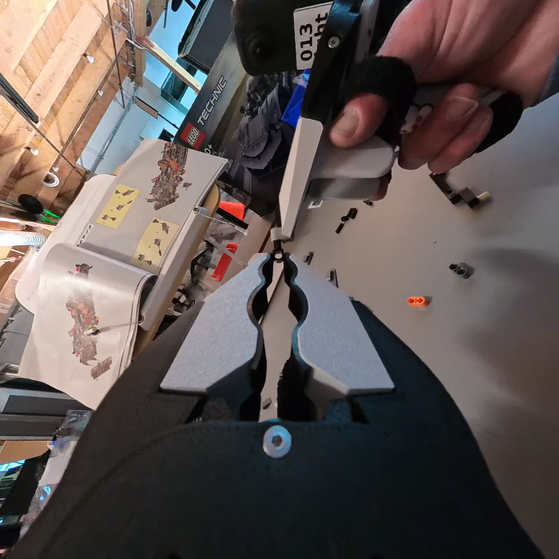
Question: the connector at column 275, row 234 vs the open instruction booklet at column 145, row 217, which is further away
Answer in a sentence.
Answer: Comparing how far the connector at column 275, row 234 and the open instruction booklet at column 145, row 217 are from the camera, the farther is the open instruction booklet.

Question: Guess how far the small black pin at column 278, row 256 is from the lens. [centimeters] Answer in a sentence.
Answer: The distance from the camera to the small black pin at column 278, row 256 is 14.2 cm.

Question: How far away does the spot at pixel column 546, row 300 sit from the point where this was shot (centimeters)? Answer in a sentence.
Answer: The spot at pixel column 546, row 300 has a depth from the camera of 15.8 cm.

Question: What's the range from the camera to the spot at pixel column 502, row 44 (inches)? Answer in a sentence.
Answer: The camera sees the spot at pixel column 502, row 44 at a depth of 4.7 in.

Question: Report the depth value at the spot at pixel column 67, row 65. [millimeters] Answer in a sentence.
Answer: From the viewpoint of this photo, the spot at pixel column 67, row 65 is 4105 mm away.

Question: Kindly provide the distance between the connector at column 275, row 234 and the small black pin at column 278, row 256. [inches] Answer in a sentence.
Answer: A string stretched from the connector at column 275, row 234 to the small black pin at column 278, row 256 would measure 0.6 in.

